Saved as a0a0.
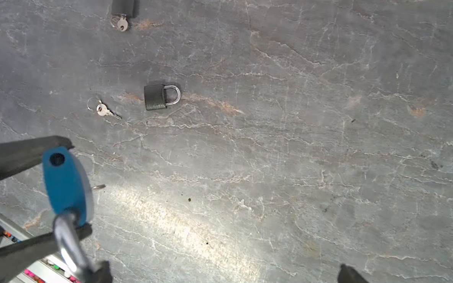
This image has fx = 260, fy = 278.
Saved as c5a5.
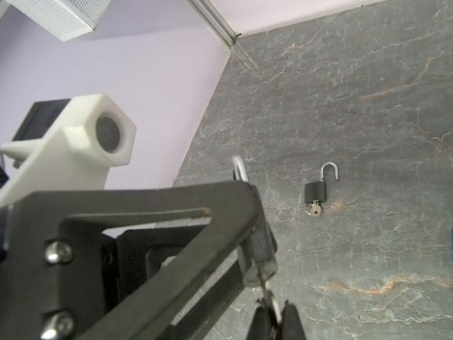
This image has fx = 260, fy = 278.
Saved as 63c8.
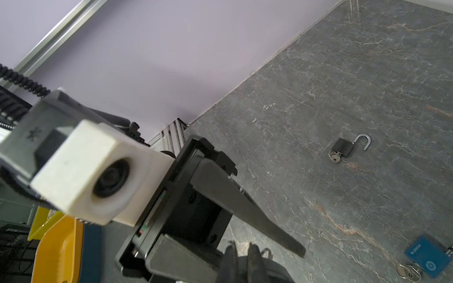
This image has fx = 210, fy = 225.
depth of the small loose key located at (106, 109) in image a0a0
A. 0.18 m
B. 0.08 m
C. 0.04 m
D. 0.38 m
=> D. 0.38 m
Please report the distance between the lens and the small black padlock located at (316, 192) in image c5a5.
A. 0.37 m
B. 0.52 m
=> A. 0.37 m
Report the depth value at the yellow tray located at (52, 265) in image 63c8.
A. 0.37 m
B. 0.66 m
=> B. 0.66 m
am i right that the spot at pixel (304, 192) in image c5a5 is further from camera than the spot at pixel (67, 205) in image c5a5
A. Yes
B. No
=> A. Yes
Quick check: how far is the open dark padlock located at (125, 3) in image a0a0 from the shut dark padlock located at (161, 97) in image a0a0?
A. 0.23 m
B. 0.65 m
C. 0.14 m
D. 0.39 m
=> C. 0.14 m
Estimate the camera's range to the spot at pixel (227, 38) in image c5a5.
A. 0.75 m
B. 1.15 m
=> A. 0.75 m
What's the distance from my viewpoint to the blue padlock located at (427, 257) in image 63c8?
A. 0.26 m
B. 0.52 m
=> A. 0.26 m
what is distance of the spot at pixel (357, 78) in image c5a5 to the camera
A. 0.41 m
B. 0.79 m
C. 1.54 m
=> A. 0.41 m
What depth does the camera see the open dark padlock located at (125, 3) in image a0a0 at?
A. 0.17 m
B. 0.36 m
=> B. 0.36 m
